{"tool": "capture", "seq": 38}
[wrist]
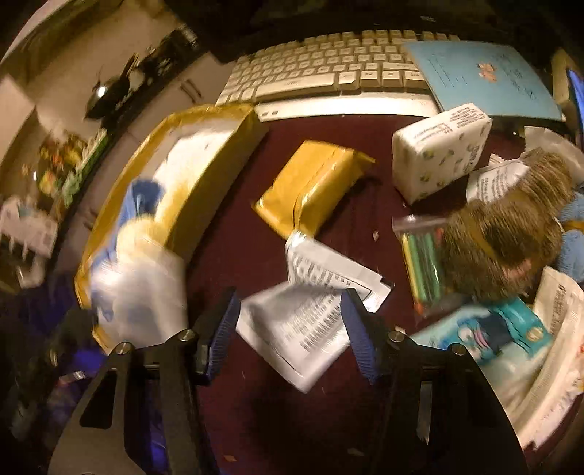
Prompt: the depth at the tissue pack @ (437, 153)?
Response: 9 centimetres

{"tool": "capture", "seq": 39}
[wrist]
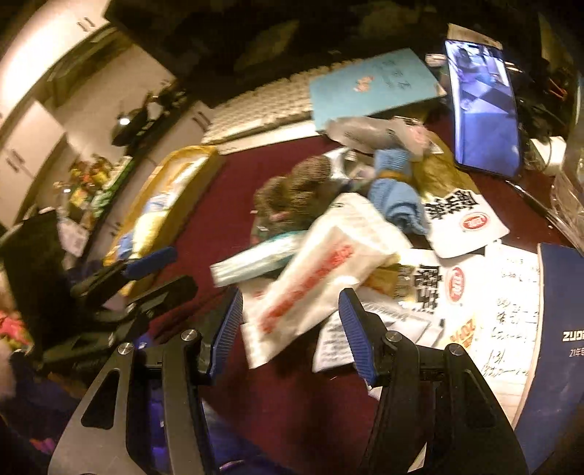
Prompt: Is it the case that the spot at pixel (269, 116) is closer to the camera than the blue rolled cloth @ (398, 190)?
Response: Nope

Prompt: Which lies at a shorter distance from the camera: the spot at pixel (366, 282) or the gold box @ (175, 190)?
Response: The spot at pixel (366, 282)

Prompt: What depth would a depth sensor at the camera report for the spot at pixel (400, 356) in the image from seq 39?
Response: 6 centimetres

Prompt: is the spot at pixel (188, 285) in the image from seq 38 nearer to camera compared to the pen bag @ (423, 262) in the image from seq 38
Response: Nope

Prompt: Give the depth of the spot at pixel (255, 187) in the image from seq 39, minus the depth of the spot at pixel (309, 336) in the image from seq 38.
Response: 16 centimetres

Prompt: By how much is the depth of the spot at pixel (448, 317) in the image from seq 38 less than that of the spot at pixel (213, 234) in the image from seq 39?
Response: 19 centimetres

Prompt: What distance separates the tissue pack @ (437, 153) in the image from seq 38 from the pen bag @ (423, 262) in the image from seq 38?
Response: 6 centimetres

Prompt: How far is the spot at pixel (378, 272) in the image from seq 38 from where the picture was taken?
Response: 13 centimetres

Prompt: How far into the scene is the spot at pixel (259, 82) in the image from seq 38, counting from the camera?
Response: 24 centimetres

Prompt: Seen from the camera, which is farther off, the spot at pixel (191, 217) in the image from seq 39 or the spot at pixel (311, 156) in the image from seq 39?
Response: The spot at pixel (191, 217) in the image from seq 39

